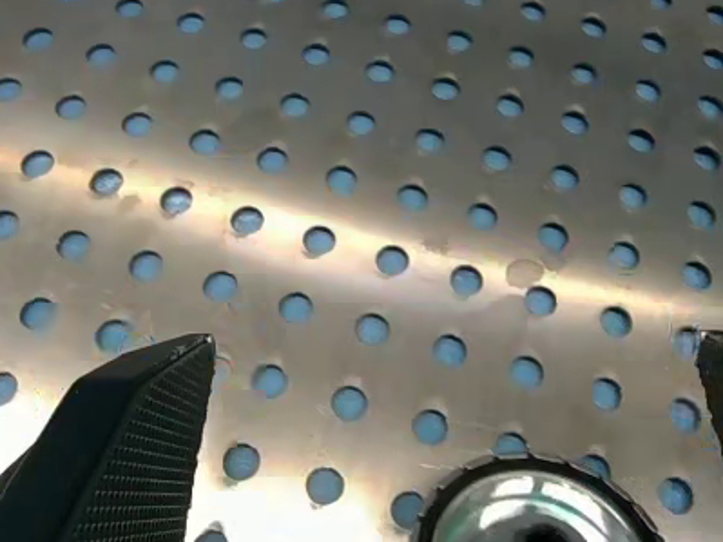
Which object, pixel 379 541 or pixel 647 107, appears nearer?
pixel 379 541

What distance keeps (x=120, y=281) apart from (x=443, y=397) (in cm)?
6.9

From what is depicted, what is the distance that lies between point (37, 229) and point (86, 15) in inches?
2.42

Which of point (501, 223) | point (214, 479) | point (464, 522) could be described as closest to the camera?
point (464, 522)

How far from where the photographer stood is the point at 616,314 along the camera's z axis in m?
0.152

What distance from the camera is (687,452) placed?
13.8 cm

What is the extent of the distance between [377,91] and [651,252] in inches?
2.91

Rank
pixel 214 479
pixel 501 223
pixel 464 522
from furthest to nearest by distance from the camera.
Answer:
pixel 501 223
pixel 214 479
pixel 464 522

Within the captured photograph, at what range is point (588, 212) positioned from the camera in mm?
163

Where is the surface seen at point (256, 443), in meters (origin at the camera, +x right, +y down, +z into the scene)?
(-0.020, 0.032, 0.135)

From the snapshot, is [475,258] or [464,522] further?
[475,258]

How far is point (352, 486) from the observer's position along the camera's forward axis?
0.434 feet

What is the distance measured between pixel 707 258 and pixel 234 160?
108mm

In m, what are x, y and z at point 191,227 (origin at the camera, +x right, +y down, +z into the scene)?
(-0.036, -0.009, 0.154)

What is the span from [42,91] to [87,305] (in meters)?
0.057

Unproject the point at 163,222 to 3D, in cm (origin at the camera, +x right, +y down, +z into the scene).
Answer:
(-4.2, -1.0, 15.5)

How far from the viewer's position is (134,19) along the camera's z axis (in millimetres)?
180

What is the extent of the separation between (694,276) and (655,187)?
0.023 m

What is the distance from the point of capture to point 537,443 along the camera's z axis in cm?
13.8

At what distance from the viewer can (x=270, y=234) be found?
155 millimetres

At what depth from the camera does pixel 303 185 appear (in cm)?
16.1

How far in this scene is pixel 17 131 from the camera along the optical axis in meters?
0.162

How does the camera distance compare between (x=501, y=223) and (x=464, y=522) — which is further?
(x=501, y=223)
